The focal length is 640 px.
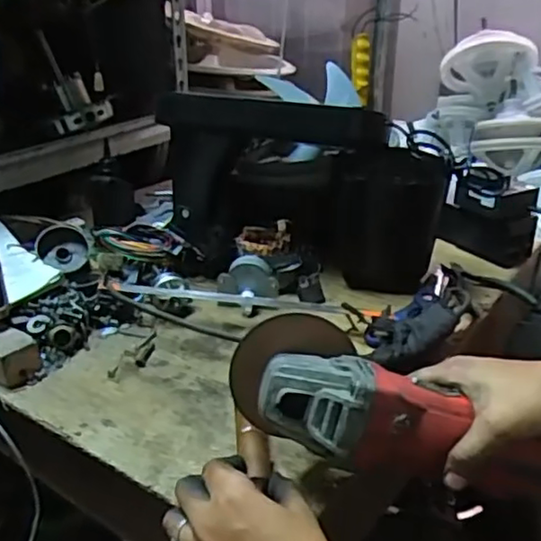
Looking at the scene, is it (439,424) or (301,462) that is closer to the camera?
(439,424)

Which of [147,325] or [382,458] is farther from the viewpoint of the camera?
[147,325]

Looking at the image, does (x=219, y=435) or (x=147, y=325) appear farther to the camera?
(x=147, y=325)

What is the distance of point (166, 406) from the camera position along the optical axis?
552 millimetres

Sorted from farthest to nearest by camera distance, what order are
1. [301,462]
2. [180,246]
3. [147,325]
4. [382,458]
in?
[180,246] > [147,325] > [301,462] > [382,458]

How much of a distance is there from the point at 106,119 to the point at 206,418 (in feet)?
1.978

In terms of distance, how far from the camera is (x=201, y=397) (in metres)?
0.564

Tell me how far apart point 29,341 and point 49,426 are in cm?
9.5

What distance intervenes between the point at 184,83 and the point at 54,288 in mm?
631

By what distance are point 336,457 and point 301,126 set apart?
0.381 m

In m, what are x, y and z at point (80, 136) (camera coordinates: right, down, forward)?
(-0.287, -0.202, 0.963)

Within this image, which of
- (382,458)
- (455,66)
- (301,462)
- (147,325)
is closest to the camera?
(382,458)

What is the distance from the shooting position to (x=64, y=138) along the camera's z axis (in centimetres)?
94.8

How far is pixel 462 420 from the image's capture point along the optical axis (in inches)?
16.66

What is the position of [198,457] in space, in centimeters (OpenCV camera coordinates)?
(-5.6, 14.6, 49.3)

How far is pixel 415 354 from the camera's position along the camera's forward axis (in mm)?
598

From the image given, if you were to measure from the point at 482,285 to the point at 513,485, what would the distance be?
377 mm

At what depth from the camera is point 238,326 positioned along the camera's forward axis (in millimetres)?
676

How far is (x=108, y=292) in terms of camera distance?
666mm

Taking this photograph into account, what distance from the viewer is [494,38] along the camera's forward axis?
114.4 centimetres

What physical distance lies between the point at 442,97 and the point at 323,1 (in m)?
0.484

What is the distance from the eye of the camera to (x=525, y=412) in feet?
1.328

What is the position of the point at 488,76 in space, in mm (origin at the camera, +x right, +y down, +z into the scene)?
(404, -359, 1197)
